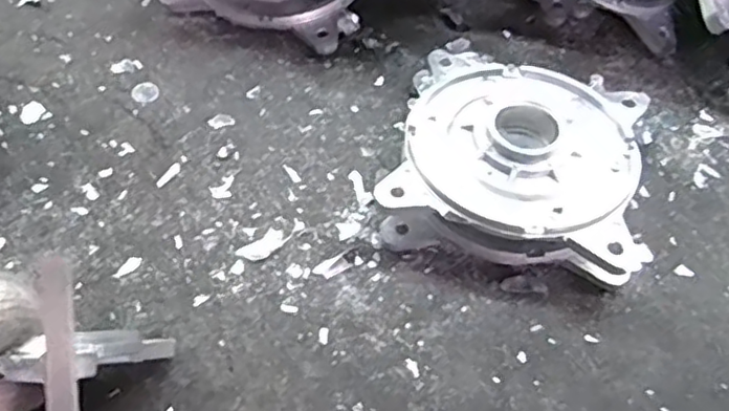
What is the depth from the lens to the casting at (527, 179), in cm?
43.0
